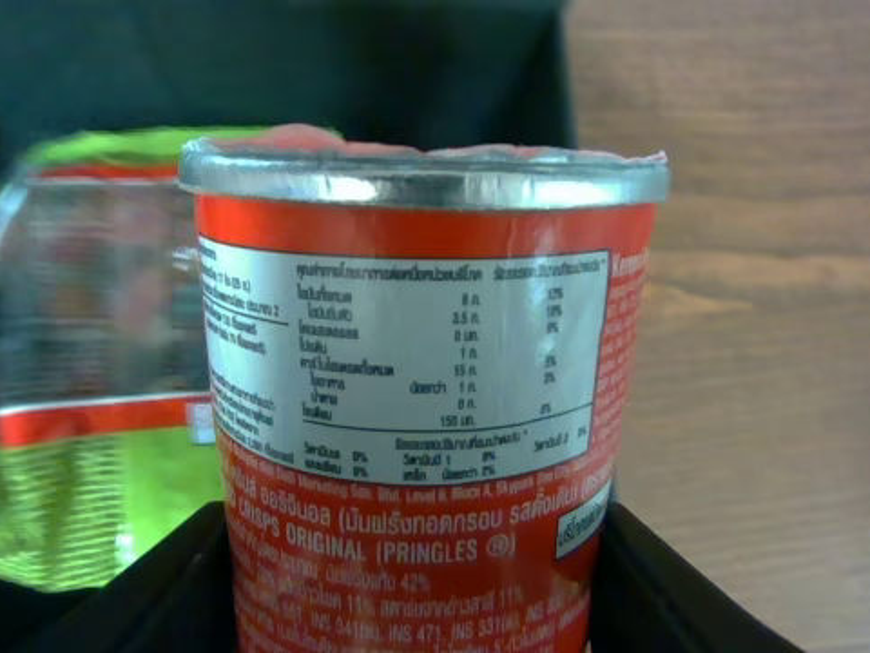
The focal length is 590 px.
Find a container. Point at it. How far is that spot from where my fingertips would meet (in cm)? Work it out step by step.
Where the fingertips would meet: at (403, 536), depth: about 9.5 cm
Container: at (423, 278), depth: about 5.9 cm
Forward = object depth - fingertip depth = 5.9 - 9.5 = -3.6 cm
Right of the fingertips: about 0.2 cm
Down from the fingertips: about -3.9 cm
Total distance = sqrt(forward^2 + right^2 + down^2) = sqrt((-3.6)^2 + 0.2^2 + (-3.9)^2) = 5.3 cm
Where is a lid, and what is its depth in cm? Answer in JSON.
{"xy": [486, 178], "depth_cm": 5.8}
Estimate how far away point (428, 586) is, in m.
0.067
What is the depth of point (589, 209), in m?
0.062
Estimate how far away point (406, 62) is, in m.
0.179
